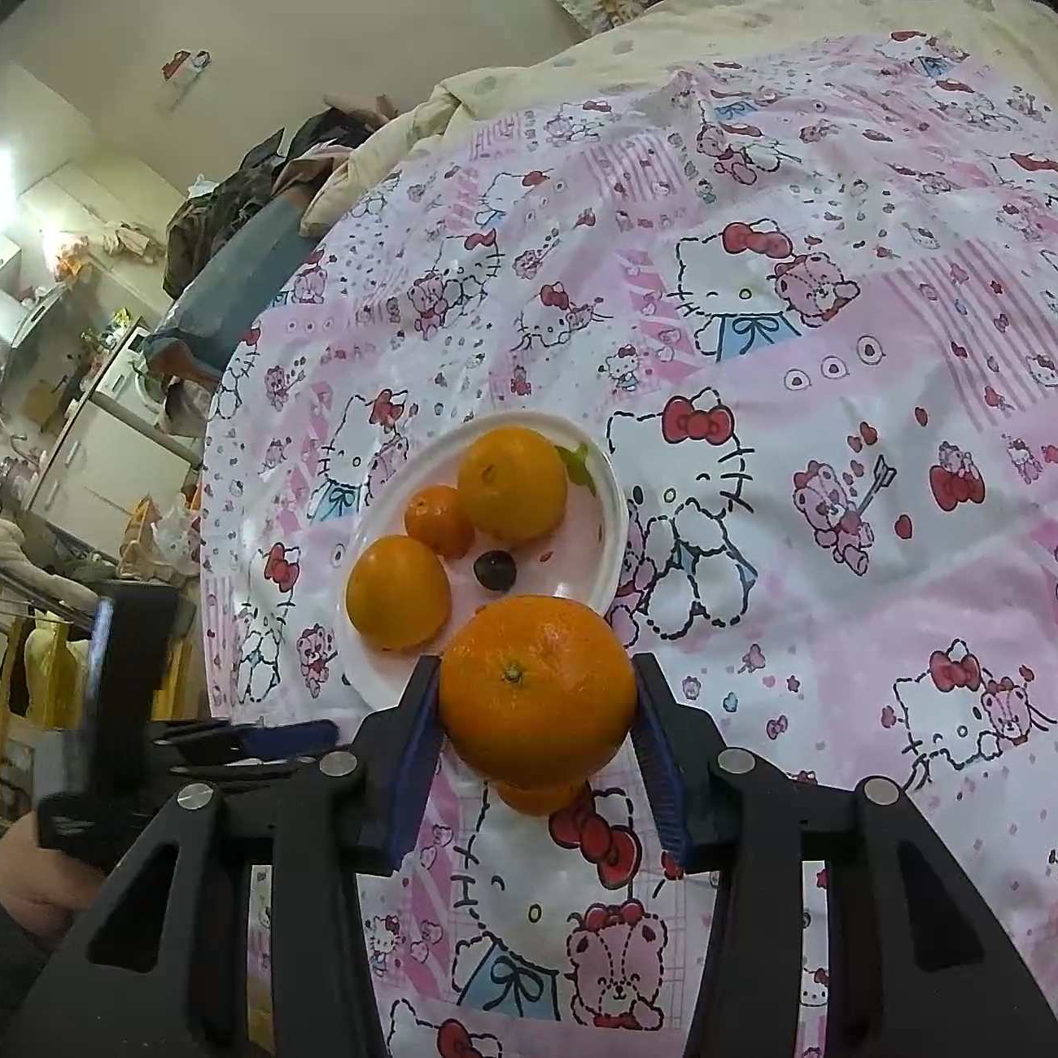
[request] Let's figure out how wide the tangerine at pixel (395, 592) is.
a. 3.9 inches b. 2.4 inches
[reply] b
[request] Between the plate and the orange at pixel (536, 677), which is at greater depth?
a. the plate b. the orange
[reply] a
[request] How far is the tangerine at pixel (395, 592) to the plate at pixel (577, 563)?
a. 8.0 inches b. 3.8 inches c. 16.7 inches d. 35.0 inches
[reply] b
